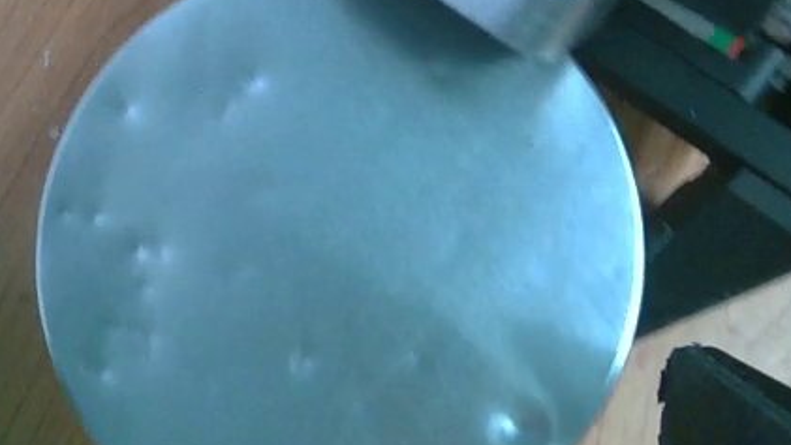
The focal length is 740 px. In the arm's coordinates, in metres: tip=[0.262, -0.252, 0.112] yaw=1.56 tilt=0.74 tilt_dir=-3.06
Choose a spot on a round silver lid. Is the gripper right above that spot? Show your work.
Round silver lid: at (342, 224)
Going straight down, the gripper lands at: (321, 394)
Gap right in the picture: about 0.003 m
Gap up in the picture: about 0.022 m
Picture right, in the arm's axes = (cos(yaw), sin(yaw)) = (cos(1.56), sin(1.56)) = (0.011, 1.000)
Picture up, in the arm's axes = (-sin(yaw), cos(yaw)) = (-1.000, 0.011)
Move = gap right * picture right + gap up * picture up = 0.003 * (0.011, 1.000) + 0.022 * (-1.000, 0.011) = (-0.022, 0.003) m
Goal = tip + move = (0.262, -0.252) + (-0.022, 0.003) = (0.240, -0.249) m
Length of the move = sqrt((-0.022)^2 + 0.003^2) = 0.022 m
Lined up (within 0.02 m)? 0.022 >= 0.02, so no
